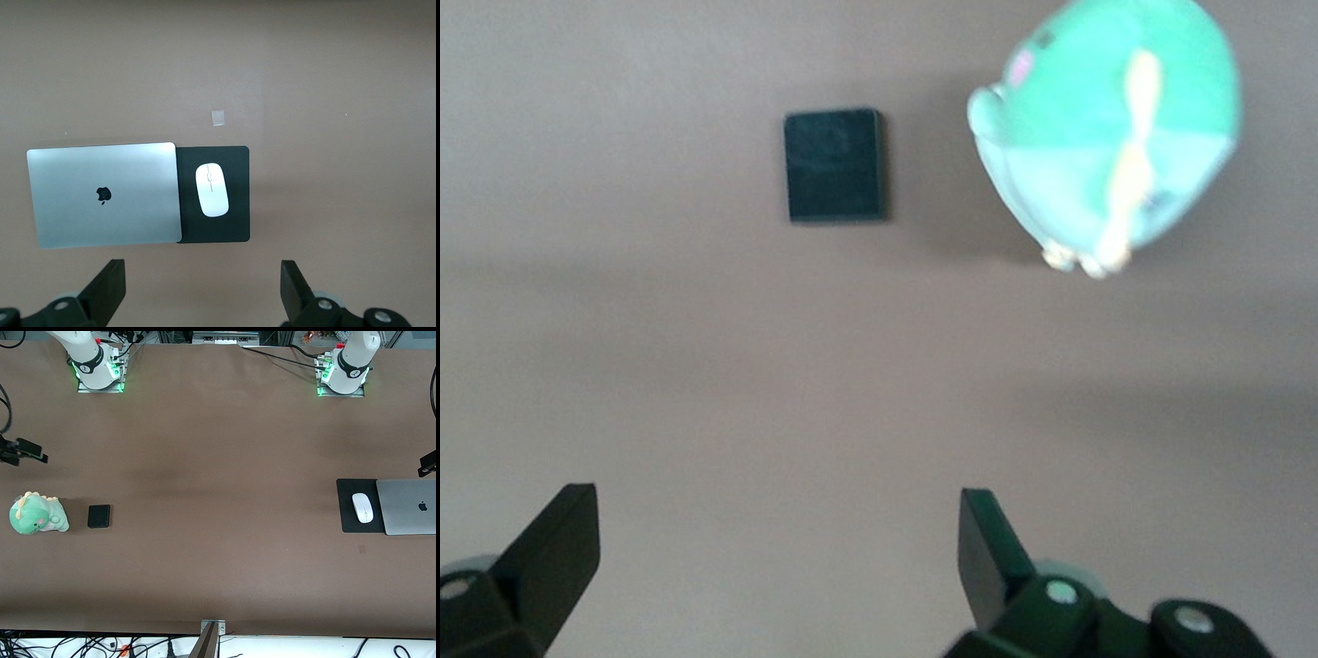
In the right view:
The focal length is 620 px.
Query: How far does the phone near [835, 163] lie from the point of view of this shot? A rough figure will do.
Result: 46 cm
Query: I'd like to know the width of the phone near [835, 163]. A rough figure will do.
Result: 7 cm
